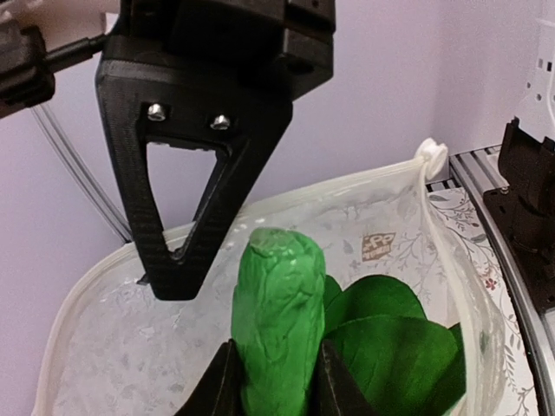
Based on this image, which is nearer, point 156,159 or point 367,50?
point 367,50

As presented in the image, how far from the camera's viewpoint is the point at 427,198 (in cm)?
40.1

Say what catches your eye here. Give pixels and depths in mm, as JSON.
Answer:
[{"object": "green leafy toy", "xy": [395, 342], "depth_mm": 108}, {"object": "long green toy vegetable", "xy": [277, 303], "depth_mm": 73}]

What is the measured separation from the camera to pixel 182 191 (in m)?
0.583

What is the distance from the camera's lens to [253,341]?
7.5 centimetres

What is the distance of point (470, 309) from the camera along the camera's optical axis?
0.250 meters

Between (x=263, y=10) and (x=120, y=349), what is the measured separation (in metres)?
0.483

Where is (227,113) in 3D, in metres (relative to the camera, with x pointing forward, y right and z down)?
(0.090, -0.015, -0.029)

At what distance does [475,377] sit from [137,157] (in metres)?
0.307

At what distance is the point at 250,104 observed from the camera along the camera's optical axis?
0.090 meters

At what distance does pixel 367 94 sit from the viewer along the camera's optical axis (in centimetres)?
41.4

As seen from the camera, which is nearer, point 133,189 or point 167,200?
point 133,189

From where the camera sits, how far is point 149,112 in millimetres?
81

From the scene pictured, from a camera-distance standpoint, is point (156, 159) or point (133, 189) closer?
point (133, 189)

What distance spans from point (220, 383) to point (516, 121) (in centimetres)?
30.5

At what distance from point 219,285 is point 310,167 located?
24.7 centimetres

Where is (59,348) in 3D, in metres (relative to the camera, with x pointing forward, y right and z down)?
(0.425, -0.421, 0.283)

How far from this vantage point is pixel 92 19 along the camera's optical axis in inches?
3.10
